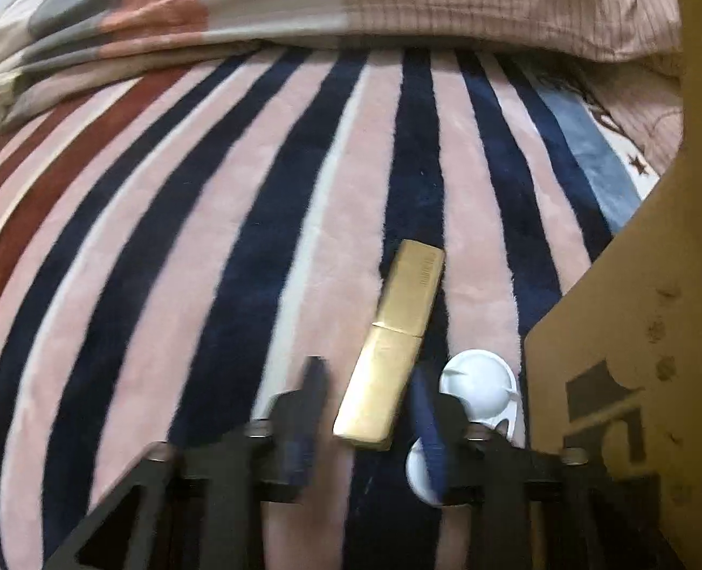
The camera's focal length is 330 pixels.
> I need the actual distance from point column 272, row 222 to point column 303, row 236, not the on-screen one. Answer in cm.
About 1.9 cm
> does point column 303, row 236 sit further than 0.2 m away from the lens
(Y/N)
N
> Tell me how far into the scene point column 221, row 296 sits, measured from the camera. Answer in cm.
About 14.2 cm
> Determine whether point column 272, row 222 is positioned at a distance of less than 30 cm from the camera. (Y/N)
Y
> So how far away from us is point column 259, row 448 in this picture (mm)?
About 75 mm
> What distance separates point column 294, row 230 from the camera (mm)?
About 163 mm
